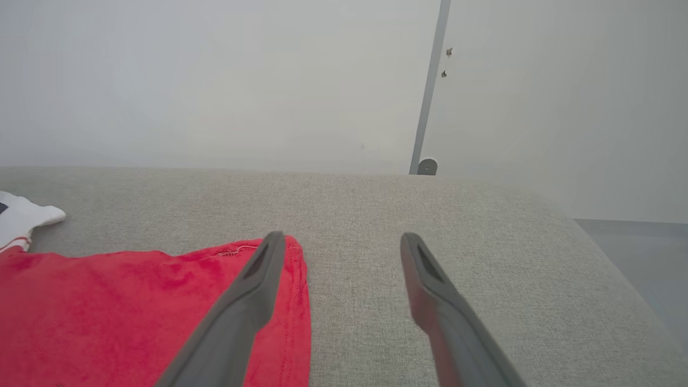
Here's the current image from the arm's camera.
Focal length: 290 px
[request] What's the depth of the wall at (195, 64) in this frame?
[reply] 49.7 cm
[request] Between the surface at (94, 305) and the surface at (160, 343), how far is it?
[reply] 7.0 cm
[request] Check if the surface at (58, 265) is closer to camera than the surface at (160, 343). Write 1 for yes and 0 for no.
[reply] 0
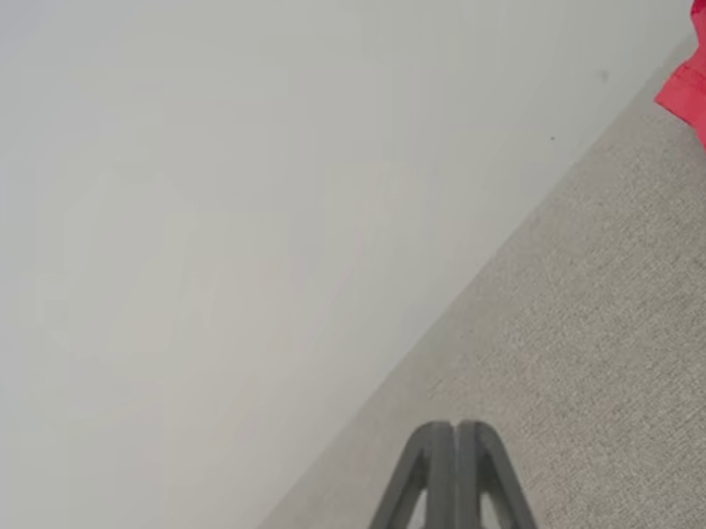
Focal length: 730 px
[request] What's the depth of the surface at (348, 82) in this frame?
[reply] 58.3 cm
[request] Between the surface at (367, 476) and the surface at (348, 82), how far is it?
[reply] 31.6 cm
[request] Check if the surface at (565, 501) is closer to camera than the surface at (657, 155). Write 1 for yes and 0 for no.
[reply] 1
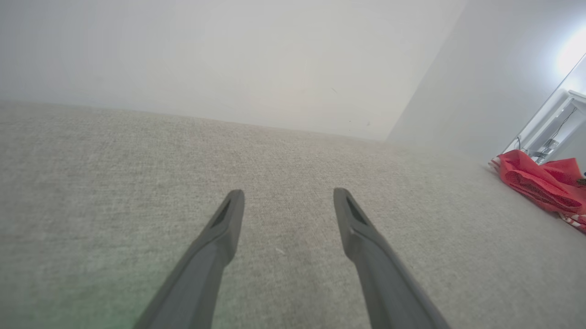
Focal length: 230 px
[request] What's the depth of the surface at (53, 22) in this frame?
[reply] 25.7 cm
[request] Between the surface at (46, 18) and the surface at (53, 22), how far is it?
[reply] 0.8 cm
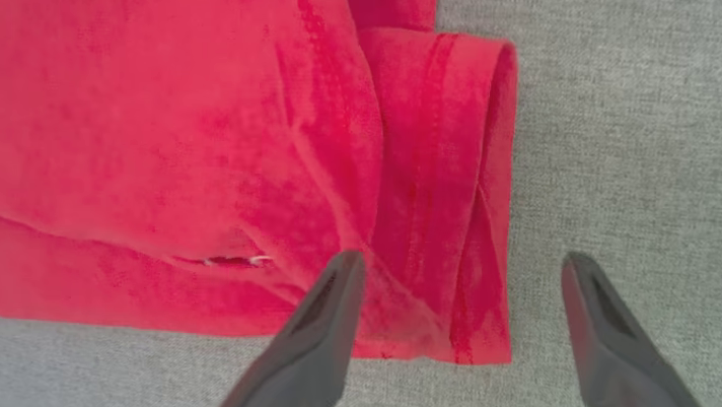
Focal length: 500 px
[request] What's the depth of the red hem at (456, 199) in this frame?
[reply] 12.6 cm
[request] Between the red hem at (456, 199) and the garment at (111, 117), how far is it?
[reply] 10.1 cm
